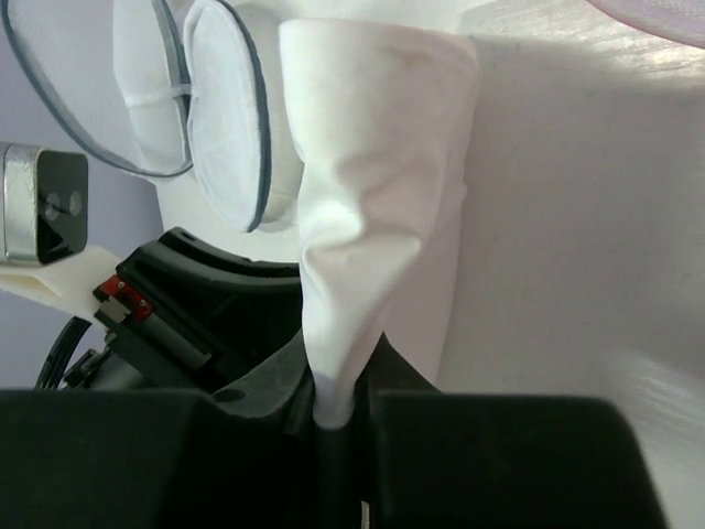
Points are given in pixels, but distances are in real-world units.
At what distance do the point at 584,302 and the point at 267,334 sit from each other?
0.124 meters

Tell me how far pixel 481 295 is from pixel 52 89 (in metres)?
0.376

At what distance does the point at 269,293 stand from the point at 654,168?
140 millimetres

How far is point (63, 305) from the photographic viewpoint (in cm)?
15.3

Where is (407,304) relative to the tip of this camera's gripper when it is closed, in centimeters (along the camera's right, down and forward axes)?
(2.6, 0.0, 4.6)

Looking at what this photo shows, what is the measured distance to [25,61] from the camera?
1.106 feet

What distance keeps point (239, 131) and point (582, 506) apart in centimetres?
30.3

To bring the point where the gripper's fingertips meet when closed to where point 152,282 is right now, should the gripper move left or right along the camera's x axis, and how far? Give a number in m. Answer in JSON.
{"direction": "left", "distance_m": 0.073}

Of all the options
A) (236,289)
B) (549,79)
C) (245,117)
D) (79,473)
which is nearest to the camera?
(79,473)

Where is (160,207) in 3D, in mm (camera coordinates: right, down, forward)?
(-289, -79, 618)

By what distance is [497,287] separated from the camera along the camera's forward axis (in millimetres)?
182

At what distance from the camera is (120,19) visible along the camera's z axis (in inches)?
13.37

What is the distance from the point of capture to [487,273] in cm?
18.4

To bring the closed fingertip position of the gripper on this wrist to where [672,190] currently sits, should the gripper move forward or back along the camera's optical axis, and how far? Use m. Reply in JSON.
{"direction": "back", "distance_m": 0.024}

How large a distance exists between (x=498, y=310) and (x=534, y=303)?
0.059 feet

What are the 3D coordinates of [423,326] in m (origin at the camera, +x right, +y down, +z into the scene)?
(0.029, 0.030, 0.204)

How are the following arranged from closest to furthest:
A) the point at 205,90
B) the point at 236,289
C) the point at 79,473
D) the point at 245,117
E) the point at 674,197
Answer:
the point at 79,473 → the point at 674,197 → the point at 236,289 → the point at 245,117 → the point at 205,90

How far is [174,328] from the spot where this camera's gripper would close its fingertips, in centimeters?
6.8

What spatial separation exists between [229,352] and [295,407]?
109mm

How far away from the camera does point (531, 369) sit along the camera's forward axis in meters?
0.178

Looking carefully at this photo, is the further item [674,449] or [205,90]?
[205,90]

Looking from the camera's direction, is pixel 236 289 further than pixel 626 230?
Yes

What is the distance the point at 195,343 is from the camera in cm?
16.7

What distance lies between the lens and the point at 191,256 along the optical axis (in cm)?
18.8

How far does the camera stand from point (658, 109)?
0.404 ft

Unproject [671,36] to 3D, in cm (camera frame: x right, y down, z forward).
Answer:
(8.4, -6.1, 11.7)
